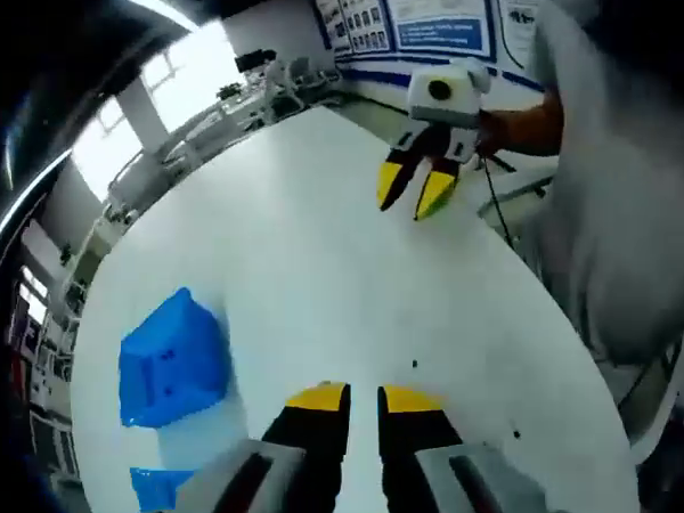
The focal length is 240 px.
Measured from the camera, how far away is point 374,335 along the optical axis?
0.191 m

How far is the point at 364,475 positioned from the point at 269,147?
645 millimetres

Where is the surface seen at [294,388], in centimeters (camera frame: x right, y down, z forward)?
(-4.2, 11.1, 18.0)

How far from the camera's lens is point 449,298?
7.53 inches

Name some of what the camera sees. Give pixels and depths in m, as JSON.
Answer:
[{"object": "blue bin", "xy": [171, 359], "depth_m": 0.228}, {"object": "white table", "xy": [317, 254], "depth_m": 0.266}]

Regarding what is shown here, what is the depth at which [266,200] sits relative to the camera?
0.377 meters

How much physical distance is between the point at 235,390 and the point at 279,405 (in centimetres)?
5.4

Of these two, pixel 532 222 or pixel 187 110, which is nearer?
pixel 532 222

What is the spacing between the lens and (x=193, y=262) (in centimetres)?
34.0

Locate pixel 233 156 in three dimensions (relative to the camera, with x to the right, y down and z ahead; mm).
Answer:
(-323, -299, 616)

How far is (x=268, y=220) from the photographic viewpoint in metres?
0.337

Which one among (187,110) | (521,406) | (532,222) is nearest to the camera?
(521,406)

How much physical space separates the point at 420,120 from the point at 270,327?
0.271 meters

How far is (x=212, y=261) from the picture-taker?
322 millimetres

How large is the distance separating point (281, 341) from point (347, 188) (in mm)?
220

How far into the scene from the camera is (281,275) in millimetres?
262

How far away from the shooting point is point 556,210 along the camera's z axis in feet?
0.724

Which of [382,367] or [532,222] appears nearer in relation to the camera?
[382,367]
